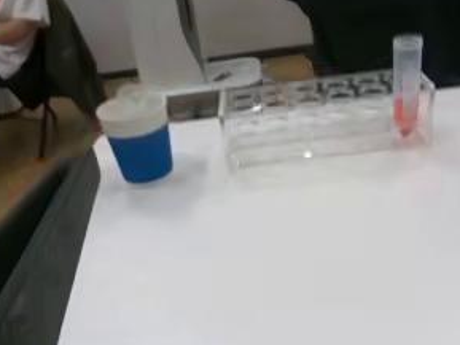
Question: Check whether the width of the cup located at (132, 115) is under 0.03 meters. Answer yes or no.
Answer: No.

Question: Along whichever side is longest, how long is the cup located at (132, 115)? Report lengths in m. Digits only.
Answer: 0.101

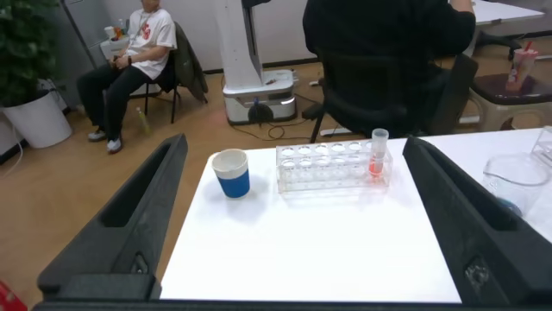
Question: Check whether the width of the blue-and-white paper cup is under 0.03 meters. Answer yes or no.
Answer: No.

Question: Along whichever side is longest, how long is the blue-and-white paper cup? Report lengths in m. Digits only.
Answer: 0.105

